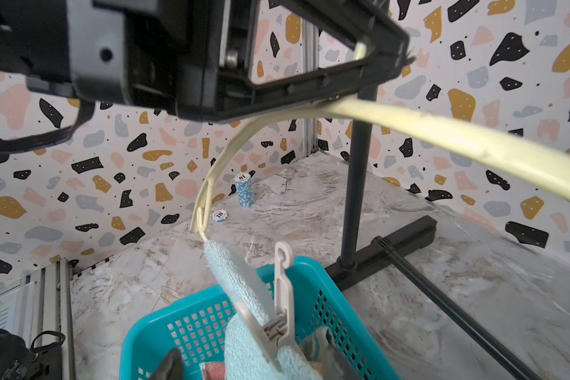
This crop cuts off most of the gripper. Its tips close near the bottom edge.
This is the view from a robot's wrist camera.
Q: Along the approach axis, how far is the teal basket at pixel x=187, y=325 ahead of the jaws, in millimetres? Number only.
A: 178
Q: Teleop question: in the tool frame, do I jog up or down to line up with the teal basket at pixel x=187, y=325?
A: down
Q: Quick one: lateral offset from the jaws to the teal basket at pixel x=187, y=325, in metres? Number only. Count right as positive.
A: -0.088
